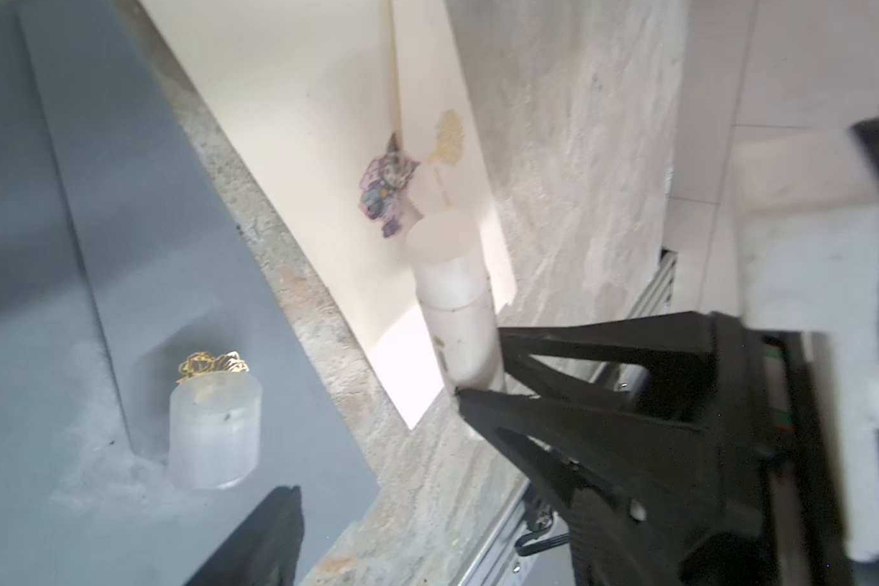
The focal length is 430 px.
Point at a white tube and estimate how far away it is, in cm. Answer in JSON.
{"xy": [443, 238], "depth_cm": 13.5}
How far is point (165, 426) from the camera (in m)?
0.139
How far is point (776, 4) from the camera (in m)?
0.440
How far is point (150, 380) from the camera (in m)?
0.132
